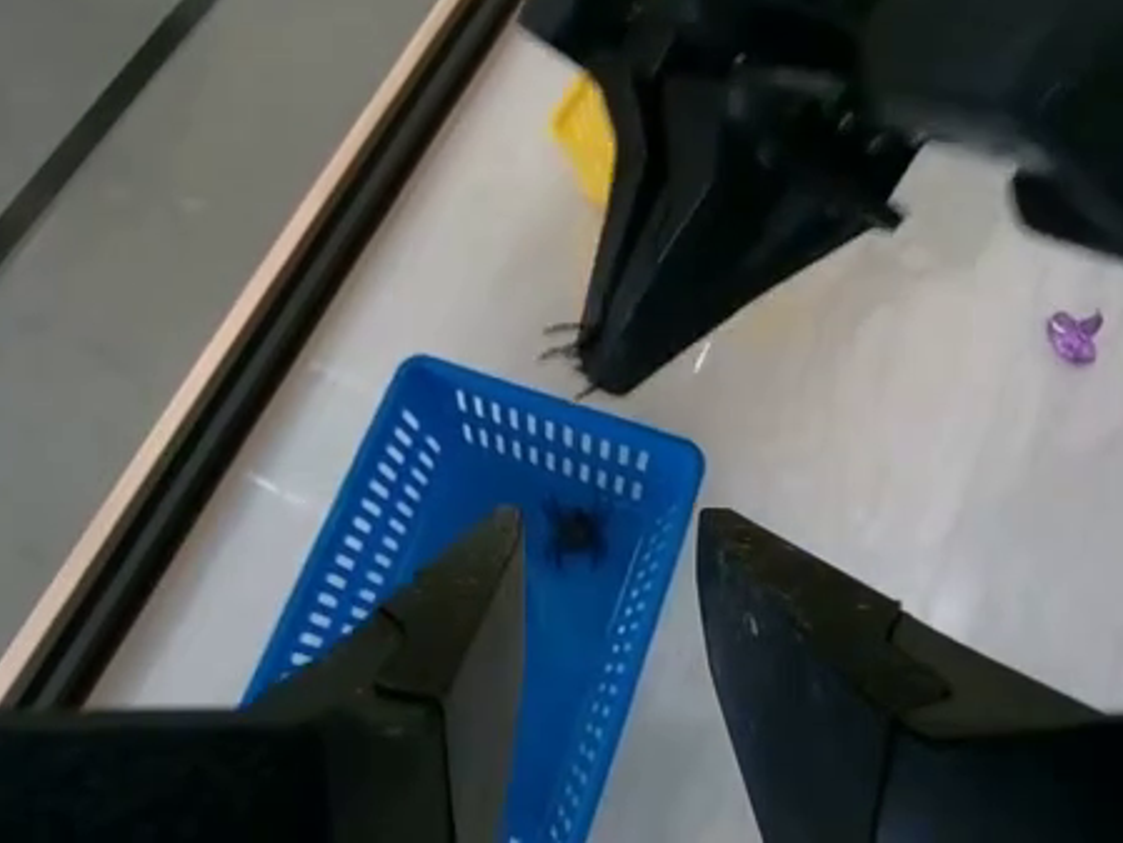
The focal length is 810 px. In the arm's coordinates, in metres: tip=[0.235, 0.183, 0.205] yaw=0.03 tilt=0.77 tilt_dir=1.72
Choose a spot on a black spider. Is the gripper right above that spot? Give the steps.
Black spider: at (579, 521)
Spot straight below the gripper: (630, 664)
Offset right in the picture: about -0.018 m
Offset up in the picture: about 0.060 m
Picture right, in the arm's axes = (cos(yaw), sin(yaw)) = (cos(0.03), sin(0.03)) = (1.000, 0.030)
Picture up, in the arm's axes = (-sin(yaw), cos(yaw)) = (-0.030, 1.000)
Move = offset right * picture right + offset up * picture up = -0.018 * (1.000, 0.030) + 0.060 * (-0.030, 1.000) = (-0.020, 0.059) m
Goal = tip + move = (0.235, 0.183) + (-0.020, 0.059) = (0.215, 0.242) m
Distance to move = sqrt((-0.020)^2 + 0.059^2) = 0.062 m
Lined up (within 0.02 m)? 0.062 >= 0.02, so no
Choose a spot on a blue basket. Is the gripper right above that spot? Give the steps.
Blue basket: at (478, 444)
Spot straight below the gripper: (630, 664)
Offset right in the picture: about -0.057 m
Offset up in the picture: about 0.090 m
Picture right, in the arm's axes = (cos(yaw), sin(yaw)) = (cos(0.03), sin(0.03)) = (1.000, 0.030)
Picture up, in the arm's axes = (-sin(yaw), cos(yaw)) = (-0.030, 1.000)
Move = offset right * picture right + offset up * picture up = -0.057 * (1.000, 0.030) + 0.090 * (-0.030, 1.000) = (-0.060, 0.088) m
Goal = tip + move = (0.235, 0.183) + (-0.060, 0.088) = (0.175, 0.271) m
Distance to move = sqrt((-0.060)^2 + 0.088^2) = 0.107 m
Lined up (within 0.02 m)? 0.107 >= 0.02, so no
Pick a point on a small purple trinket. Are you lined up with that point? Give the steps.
Small purple trinket: at (1069, 331)
Spot straight below the gripper: (630, 664)
Offset right in the picture: about 0.186 m
Offset up in the picture: about 0.134 m
Picture right, in the arm's axes = (cos(yaw), sin(yaw)) = (cos(0.03), sin(0.03)) = (1.000, 0.030)
Picture up, in the arm's axes = (-sin(yaw), cos(yaw)) = (-0.030, 1.000)
Move = offset right * picture right + offset up * picture up = 0.186 * (1.000, 0.030) + 0.134 * (-0.030, 1.000) = (0.182, 0.140) m
Goal = tip + move = (0.235, 0.183) + (0.182, 0.140) = (0.417, 0.323) m
Distance to move = sqrt(0.182^2 + 0.140^2) = 0.230 m
Lined up (within 0.02 m)? 0.230 >= 0.02, so no
